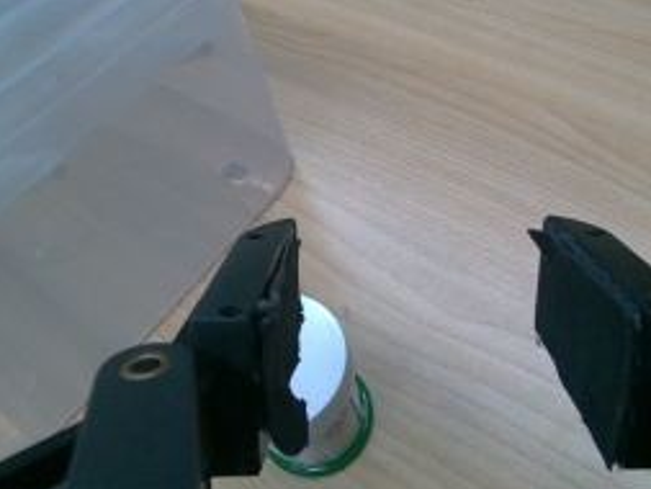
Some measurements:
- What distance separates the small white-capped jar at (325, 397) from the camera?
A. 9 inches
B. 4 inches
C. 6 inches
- C
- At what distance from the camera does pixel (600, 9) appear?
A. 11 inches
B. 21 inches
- A
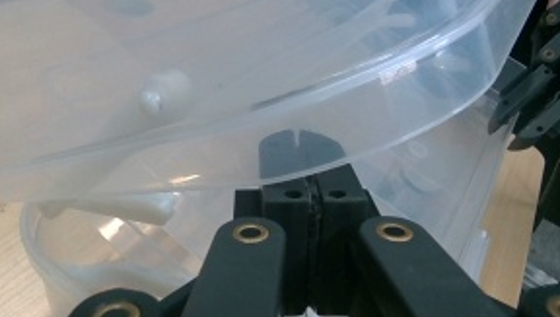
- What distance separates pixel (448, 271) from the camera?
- 3 inches
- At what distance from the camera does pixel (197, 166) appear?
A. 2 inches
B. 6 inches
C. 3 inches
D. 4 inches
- D
